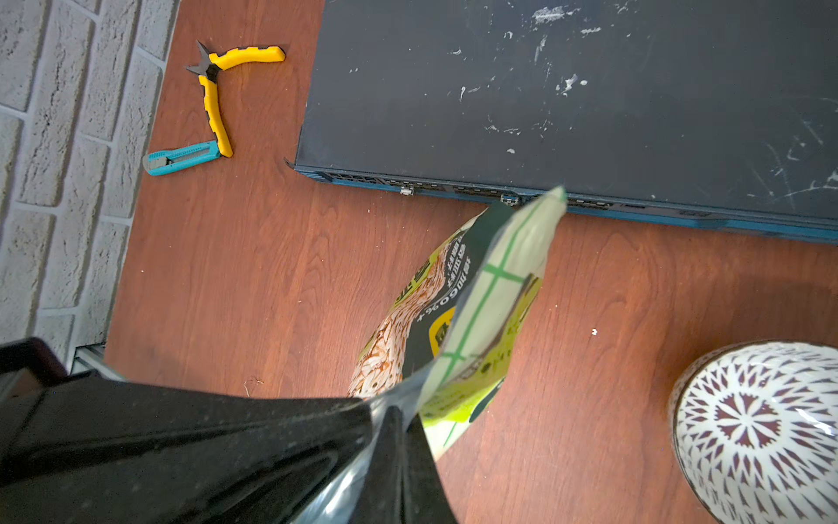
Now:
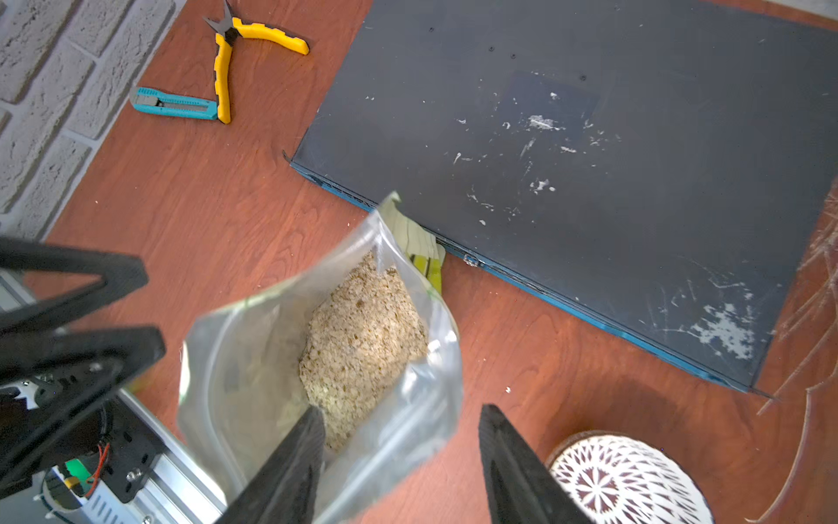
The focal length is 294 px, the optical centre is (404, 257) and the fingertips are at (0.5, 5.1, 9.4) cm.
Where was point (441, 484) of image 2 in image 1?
[544, 457]
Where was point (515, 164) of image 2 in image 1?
[531, 73]
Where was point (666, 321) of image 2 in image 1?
[787, 183]
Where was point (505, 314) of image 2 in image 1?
[567, 248]
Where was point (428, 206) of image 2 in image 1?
[446, 157]
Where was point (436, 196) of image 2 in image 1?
[451, 143]
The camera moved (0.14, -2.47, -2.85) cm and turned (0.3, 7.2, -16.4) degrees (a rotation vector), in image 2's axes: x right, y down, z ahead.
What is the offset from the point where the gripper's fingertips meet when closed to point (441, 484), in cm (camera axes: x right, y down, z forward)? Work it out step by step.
In image 1: (544, 457)
Lens distortion: small
With the camera's turn undone = (544, 457) rotated by (-0.3, -7.2, 16.4) degrees = (443, 477)
Parallax in y = 477 - 484 = -7 px, too small to triangulate
Depth by eye ≈ 29.0 cm
Right of the camera ≈ 3.7 cm
Down from the camera ≈ 20.9 cm
From the fingertips = (right, down, depth) - fingertips = (3.7, 20.9, 29.0) - (0.5, 5.1, 9.4) = (3.2, 15.8, 19.6) cm
Between the fingers? no
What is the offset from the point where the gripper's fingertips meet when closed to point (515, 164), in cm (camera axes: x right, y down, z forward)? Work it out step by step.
In image 1: (531, 73)
Lens distortion: small, but non-square pixels can throw off triangulation
Depth by eye ≈ 28.4 cm
Right of the camera ≈ 10.8 cm
Down from the camera ≈ -8.3 cm
From the fingertips = (right, down, depth) - fingertips = (10.8, -8.3, 28.4) - (0.5, 5.1, 9.4) = (10.3, -13.4, 19.0) cm
Between the fingers? no
